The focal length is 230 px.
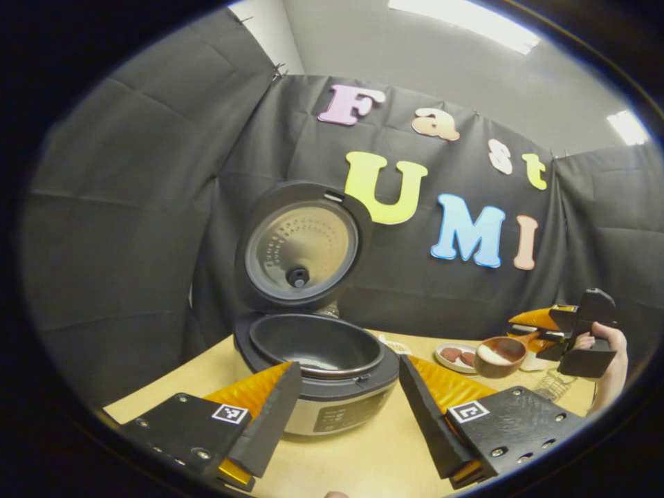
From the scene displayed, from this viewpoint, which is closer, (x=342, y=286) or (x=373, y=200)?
(x=342, y=286)

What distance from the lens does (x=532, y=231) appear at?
0.808 m

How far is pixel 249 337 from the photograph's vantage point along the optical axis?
0.933 feet

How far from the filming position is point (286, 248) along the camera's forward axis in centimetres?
37.9

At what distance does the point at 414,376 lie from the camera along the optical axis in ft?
0.343

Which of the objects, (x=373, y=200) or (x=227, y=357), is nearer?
(x=227, y=357)

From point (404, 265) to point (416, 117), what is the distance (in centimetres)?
84.6

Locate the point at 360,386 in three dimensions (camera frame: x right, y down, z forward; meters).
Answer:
(0.031, 0.194, 0.223)

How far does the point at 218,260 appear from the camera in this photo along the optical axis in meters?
0.795

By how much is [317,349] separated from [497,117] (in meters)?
1.651

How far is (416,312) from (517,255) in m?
0.640

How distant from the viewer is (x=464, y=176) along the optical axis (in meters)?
0.843

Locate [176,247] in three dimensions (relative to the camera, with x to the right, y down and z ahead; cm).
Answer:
(-54.5, -1.0, 63.5)

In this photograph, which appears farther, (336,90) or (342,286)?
(336,90)

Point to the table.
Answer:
(349, 449)

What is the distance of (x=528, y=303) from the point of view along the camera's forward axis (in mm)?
820

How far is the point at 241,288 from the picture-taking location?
0.345 meters

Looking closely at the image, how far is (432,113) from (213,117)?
1046mm
